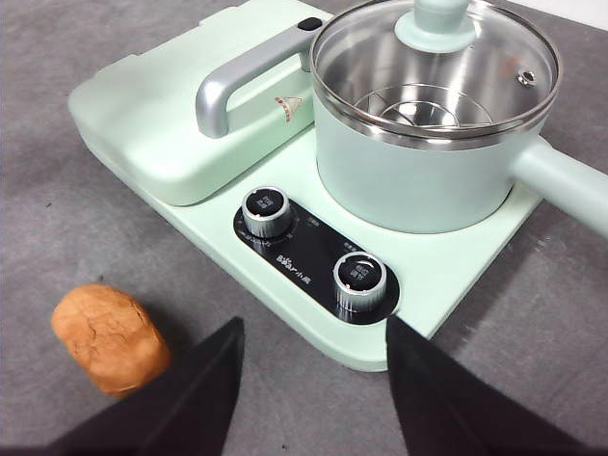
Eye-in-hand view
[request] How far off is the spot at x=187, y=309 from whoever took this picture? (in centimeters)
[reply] 34.2 centimeters
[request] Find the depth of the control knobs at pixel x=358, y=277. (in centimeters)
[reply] 26.6 centimeters
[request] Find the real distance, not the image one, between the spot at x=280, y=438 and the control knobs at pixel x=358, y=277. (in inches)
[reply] 4.6 inches
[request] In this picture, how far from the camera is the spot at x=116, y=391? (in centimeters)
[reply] 27.7 centimeters
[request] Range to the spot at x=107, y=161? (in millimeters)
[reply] 376 millimeters
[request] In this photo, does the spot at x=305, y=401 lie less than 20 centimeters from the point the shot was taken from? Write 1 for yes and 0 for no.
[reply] 0
